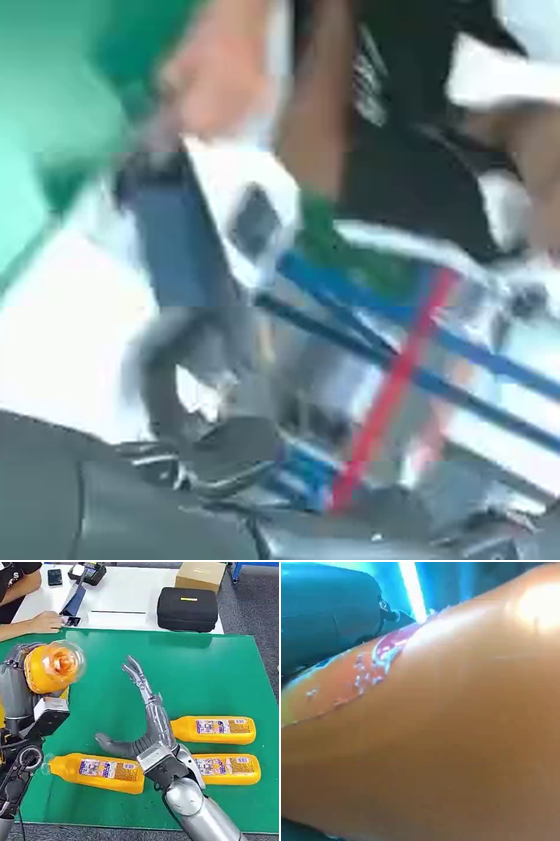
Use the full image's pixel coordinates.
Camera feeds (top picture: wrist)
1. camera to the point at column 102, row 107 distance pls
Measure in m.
0.892 meters
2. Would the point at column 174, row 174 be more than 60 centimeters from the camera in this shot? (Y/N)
Y
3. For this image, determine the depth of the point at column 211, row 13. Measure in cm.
93.6 centimeters
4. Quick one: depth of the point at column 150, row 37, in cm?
91.1 centimeters
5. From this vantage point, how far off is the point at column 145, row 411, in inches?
49.7 inches
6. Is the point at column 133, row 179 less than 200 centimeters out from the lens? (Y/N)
Y
